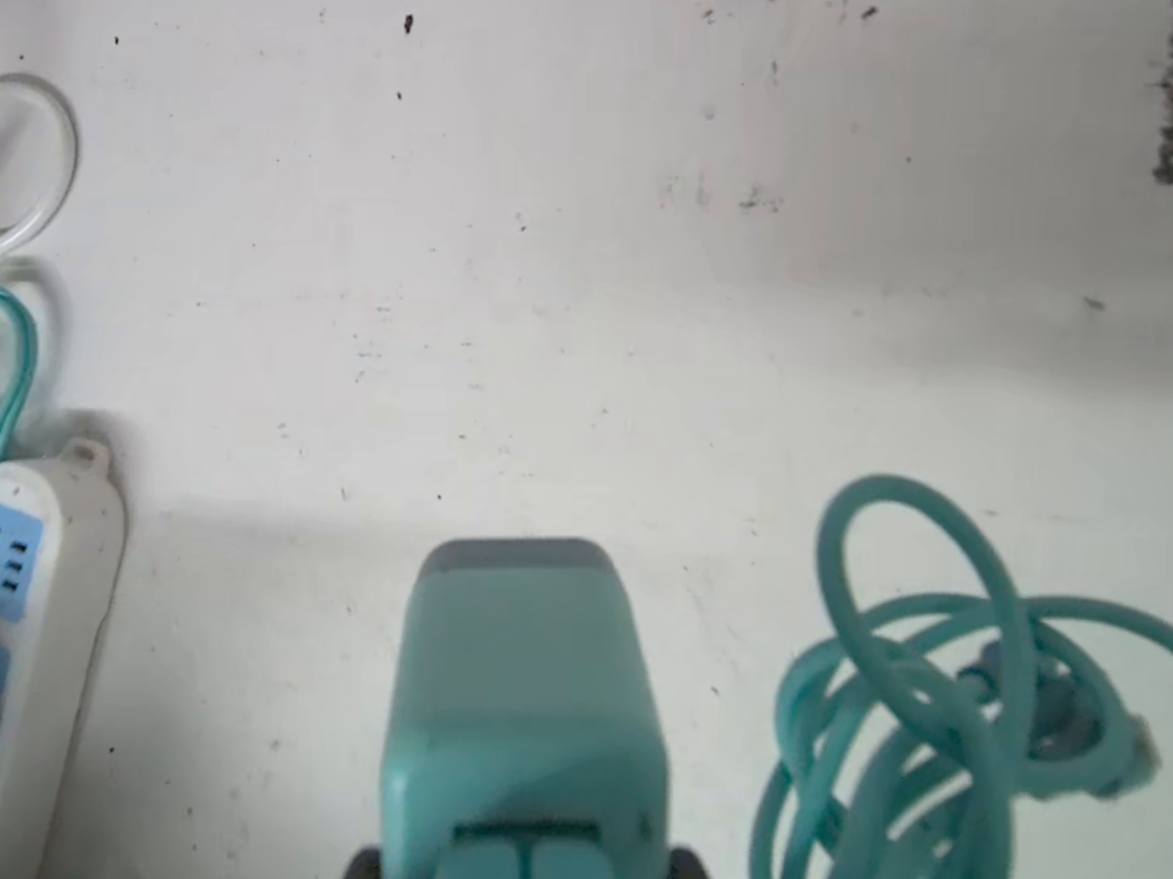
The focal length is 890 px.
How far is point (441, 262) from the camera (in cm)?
28.7
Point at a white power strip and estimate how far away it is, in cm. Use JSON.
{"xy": [41, 543], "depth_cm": 30.1}
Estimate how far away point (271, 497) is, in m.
0.301
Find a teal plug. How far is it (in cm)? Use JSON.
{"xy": [525, 769], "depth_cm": 7.5}
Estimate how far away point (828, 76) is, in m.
0.247
